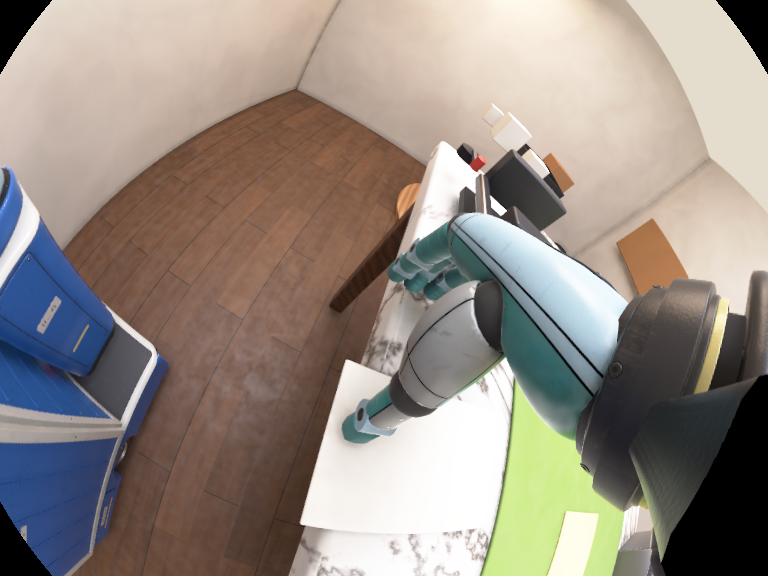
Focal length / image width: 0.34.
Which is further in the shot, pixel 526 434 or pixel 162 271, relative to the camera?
pixel 162 271

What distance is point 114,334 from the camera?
1.444ft

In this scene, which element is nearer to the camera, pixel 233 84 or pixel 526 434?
pixel 526 434

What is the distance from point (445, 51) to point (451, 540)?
2216 mm

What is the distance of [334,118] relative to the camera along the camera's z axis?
1744mm

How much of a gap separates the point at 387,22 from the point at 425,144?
105.5 centimetres

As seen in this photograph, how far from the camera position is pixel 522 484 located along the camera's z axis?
214 mm

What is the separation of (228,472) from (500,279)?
0.92m

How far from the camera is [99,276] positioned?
56.7cm

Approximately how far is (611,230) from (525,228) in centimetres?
268.3

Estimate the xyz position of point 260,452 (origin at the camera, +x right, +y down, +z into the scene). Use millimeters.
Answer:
(-394, 525, 668)

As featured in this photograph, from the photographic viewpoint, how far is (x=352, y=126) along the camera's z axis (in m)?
1.81

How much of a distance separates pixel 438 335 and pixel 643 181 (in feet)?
9.07

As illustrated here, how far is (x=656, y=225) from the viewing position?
131.1 centimetres

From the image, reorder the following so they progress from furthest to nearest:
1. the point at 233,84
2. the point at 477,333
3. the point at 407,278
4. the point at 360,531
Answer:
the point at 233,84 > the point at 407,278 > the point at 360,531 > the point at 477,333

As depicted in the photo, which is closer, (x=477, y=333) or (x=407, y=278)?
(x=477, y=333)

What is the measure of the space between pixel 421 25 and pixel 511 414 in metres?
2.15

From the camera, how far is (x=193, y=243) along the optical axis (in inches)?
33.14

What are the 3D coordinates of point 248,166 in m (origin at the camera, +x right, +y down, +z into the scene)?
(-0.695, -0.623, 1.137)

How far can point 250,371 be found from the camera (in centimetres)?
77.7

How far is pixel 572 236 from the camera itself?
2.10m

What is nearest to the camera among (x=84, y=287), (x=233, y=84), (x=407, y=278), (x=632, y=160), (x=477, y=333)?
(x=477, y=333)

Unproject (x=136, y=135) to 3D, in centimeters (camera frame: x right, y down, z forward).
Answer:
(-104.1, -64.2, 62.6)
